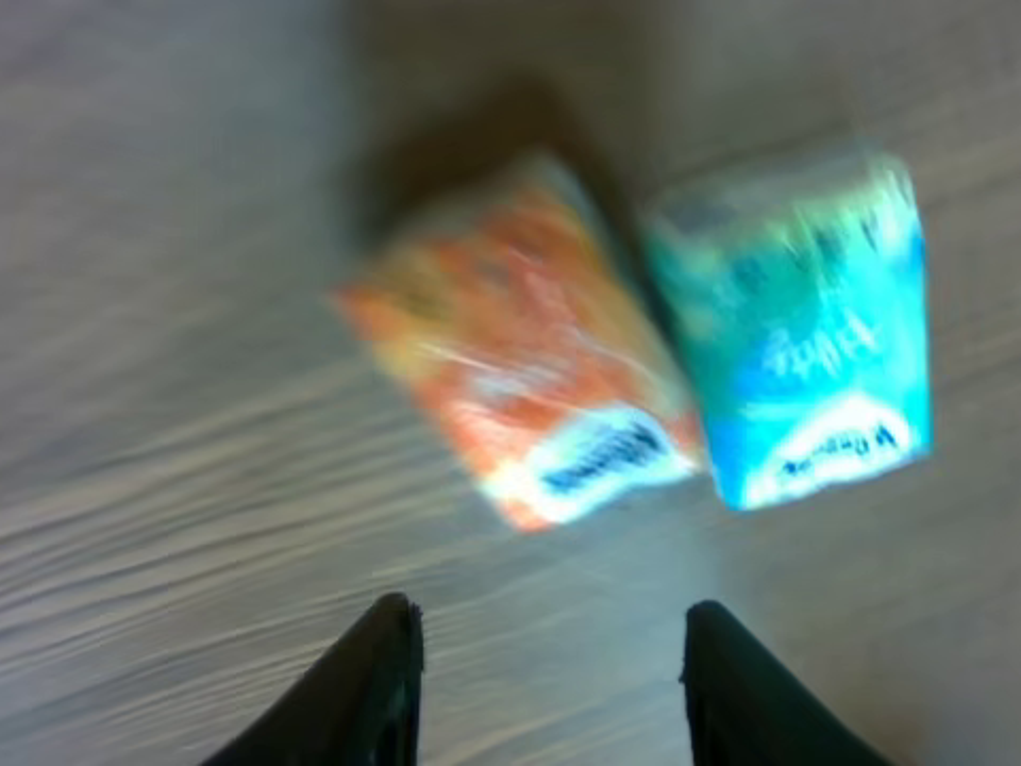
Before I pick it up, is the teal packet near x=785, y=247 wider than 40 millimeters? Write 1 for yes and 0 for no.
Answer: 1
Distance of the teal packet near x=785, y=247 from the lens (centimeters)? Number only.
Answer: 13.3
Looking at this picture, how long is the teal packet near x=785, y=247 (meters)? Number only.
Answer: 0.076
